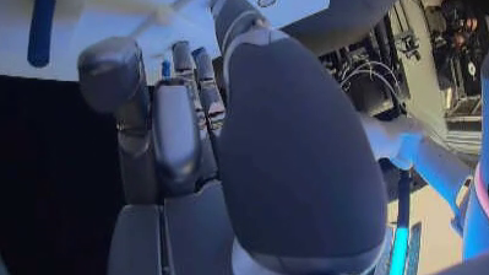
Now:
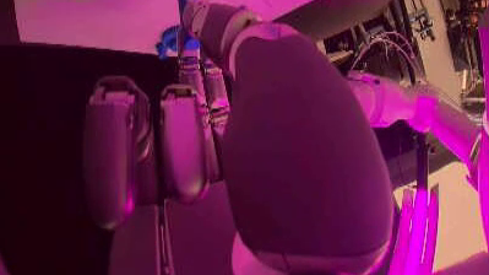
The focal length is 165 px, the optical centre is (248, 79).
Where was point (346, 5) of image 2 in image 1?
[323, 32]
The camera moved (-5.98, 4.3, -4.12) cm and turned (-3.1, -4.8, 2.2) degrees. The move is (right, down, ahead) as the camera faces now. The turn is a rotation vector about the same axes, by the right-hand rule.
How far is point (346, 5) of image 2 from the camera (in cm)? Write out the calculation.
Same point in image 1: (323, 32)
Lens distortion: too large to triangulate
Estimated depth ≈ 37.6 cm
